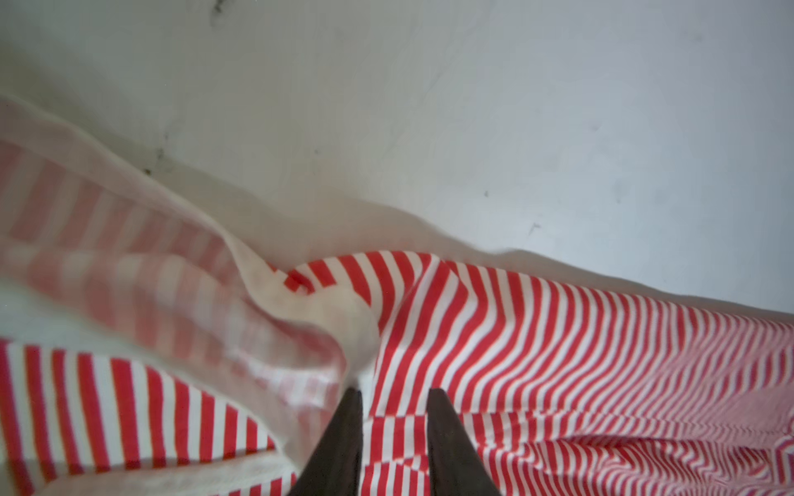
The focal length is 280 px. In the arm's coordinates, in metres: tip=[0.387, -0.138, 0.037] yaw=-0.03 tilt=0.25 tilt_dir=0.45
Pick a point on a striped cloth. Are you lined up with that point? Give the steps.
Striped cloth: pixel (610, 393)
Where the gripper would land: (380, 357)
Gap right in the image ≈ 0.130 m
Gap up in the image ≈ -0.045 m
Image right, in the arm's axes = (cos(yaw), sin(yaw)) = (cos(-0.03), sin(-0.03)) = (1.000, -0.030)
Image up, in the arm's axes = (-sin(yaw), cos(yaw)) = (0.030, 1.000)
Move = gap right × image right + gap up × image up = 0.130 × (1.000, -0.030) + (-0.045) × (0.030, 1.000) = (0.129, -0.049) m
Target = tip + move = (0.387, -0.138) + (0.129, -0.049) = (0.516, -0.187) m
Distance to move = √(0.129² + (-0.049)²) = 0.138 m
Lined up (within 0.02 m)? 0.138 ≥ 0.02, so no
